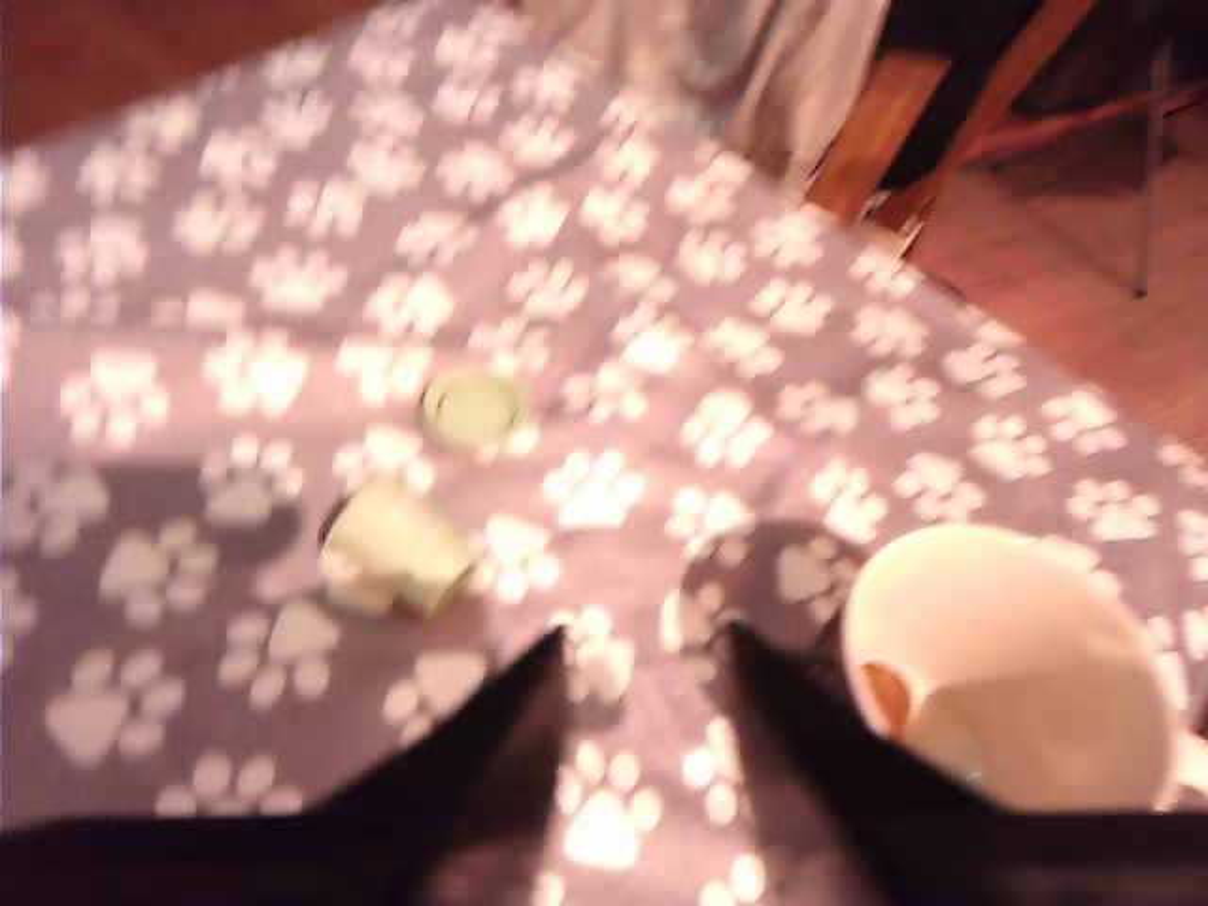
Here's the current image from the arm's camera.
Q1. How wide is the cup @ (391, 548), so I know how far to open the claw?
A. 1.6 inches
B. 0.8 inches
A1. A

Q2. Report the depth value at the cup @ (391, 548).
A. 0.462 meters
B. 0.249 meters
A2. B

